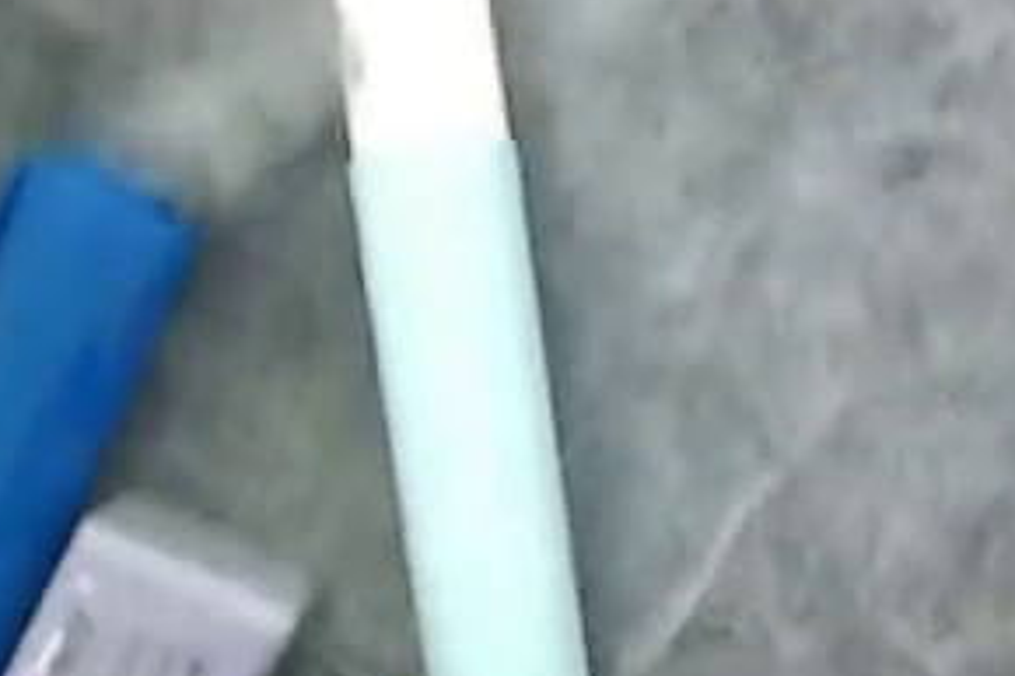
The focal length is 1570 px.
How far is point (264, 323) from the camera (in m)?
0.119
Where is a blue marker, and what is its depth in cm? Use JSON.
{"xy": [22, 366], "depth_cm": 10.7}
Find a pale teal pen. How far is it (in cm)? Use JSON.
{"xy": [428, 110], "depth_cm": 10.6}
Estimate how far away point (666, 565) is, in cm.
12.4
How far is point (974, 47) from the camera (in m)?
0.123
